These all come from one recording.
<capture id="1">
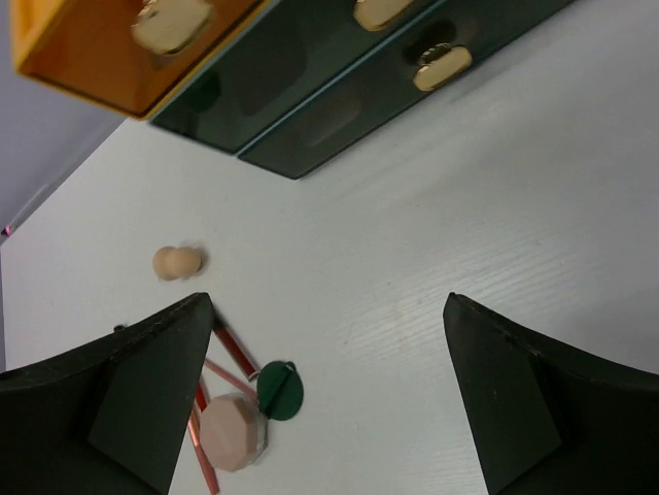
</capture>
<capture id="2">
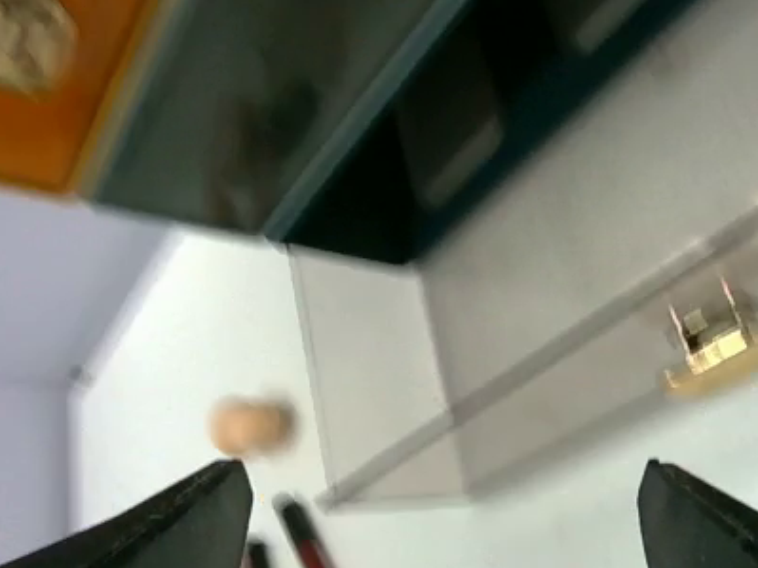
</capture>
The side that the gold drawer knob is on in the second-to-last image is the left.
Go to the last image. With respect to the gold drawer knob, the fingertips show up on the left side of the frame.
